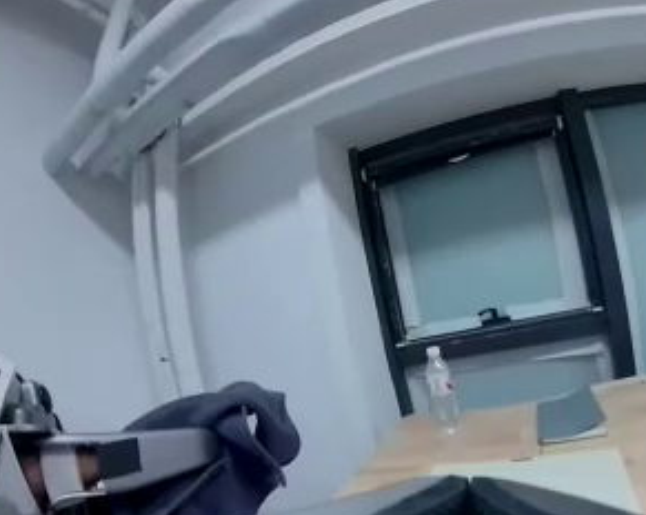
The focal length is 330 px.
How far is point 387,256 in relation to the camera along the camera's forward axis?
4.724ft

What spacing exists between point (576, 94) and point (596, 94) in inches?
4.10

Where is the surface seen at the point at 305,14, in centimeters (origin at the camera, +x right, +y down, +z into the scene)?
(-10.6, -74.3, 100.4)

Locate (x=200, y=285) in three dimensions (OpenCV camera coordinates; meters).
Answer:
(-0.559, 0.115, 1.631)

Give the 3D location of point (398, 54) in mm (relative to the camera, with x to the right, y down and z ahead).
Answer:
(222, -752, 1170)

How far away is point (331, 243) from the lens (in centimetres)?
124.8

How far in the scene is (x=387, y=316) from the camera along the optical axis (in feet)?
4.526

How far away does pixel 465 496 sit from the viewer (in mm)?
83

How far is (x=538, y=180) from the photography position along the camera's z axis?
1.151m

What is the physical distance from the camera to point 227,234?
1.551 meters

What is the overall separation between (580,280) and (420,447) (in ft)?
2.964

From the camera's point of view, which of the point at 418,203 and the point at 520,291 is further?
the point at 418,203

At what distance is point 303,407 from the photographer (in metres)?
1.274

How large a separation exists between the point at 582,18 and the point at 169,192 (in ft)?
5.502

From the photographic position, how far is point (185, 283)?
5.532 ft

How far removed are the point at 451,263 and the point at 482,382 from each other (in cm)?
52.7

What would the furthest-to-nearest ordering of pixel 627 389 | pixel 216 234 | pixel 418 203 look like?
pixel 216 234
pixel 418 203
pixel 627 389

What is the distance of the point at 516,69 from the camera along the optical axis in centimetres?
95.8

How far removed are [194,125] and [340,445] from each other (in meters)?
1.482

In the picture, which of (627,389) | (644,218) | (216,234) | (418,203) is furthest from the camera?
(216,234)

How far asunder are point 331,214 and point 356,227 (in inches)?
6.81

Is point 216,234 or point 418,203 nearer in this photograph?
point 418,203

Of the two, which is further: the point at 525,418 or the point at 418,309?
the point at 418,309
